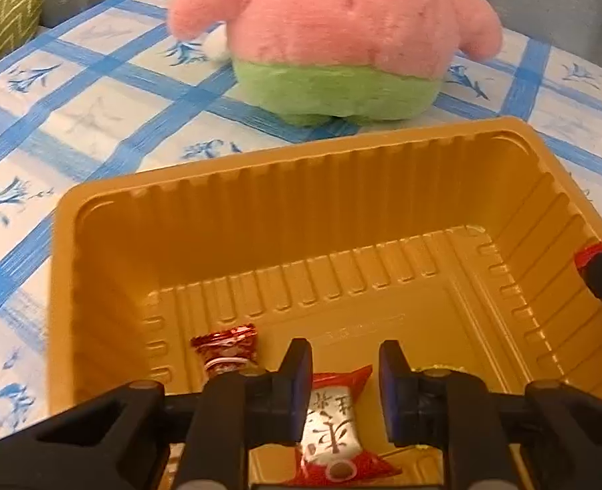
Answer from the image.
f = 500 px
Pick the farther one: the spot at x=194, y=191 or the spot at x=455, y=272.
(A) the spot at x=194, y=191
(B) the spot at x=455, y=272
(B)
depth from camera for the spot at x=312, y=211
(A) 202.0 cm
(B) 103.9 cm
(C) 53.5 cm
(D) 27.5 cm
(D)
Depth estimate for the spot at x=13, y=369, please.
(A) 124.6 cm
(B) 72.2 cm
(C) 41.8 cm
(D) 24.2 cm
(D)
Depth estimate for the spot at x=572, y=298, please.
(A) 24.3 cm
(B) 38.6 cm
(A)
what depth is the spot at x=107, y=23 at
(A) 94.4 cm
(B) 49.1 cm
(B)
